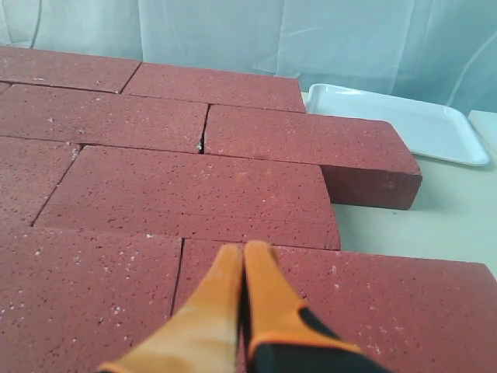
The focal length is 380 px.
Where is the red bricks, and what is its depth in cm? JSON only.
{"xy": [195, 195], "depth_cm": 33.7}
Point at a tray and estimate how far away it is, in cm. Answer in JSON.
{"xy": [404, 125], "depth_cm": 61.1}
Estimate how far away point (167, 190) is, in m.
0.338
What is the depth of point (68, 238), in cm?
28.0
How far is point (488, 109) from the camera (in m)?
0.723
